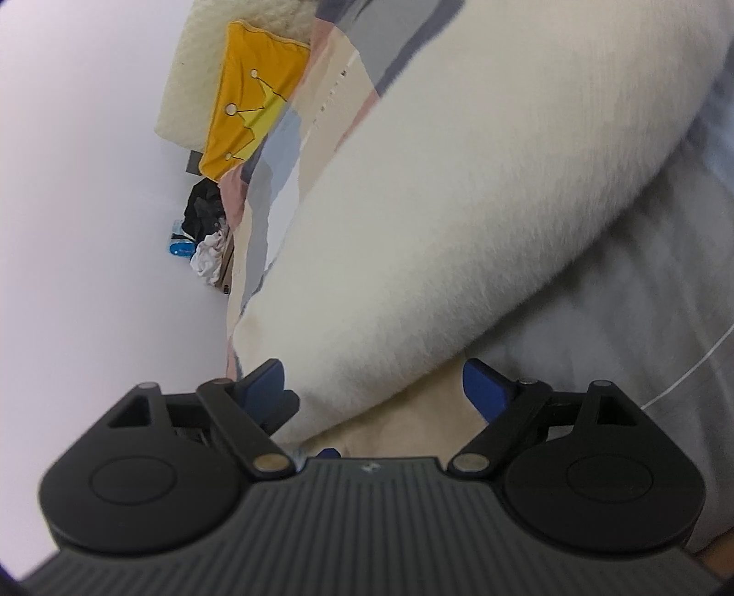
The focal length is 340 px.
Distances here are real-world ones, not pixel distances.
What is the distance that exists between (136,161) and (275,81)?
0.92m

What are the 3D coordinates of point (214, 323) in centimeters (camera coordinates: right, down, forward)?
(-72.8, 17.7, 142.6)

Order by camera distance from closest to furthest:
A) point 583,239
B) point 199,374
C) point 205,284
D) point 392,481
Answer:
1. point 392,481
2. point 583,239
3. point 199,374
4. point 205,284

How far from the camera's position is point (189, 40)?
849 millimetres

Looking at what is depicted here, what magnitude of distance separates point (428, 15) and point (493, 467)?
45.6 cm

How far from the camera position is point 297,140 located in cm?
71.8

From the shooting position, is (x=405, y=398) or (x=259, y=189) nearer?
(x=405, y=398)

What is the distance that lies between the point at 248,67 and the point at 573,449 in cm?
118.6

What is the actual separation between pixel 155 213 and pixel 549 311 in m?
1.86

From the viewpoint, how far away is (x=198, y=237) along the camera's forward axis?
1414 millimetres

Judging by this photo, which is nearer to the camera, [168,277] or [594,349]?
[594,349]

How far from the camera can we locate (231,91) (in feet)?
3.10

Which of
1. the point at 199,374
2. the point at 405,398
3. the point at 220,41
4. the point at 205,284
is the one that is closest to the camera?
the point at 405,398

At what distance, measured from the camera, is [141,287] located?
1.30 m

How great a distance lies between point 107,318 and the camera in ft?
3.77

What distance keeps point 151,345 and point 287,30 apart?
1.34 metres

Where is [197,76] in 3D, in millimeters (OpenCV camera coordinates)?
(-654, -770, 970)

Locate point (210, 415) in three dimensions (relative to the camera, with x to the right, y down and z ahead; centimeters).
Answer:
(-4.0, 3.2, 7.3)

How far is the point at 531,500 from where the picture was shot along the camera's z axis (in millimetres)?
44

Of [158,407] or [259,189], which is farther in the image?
[259,189]

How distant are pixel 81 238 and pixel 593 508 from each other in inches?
73.95

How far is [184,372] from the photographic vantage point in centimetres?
125.2

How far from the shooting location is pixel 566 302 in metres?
0.14
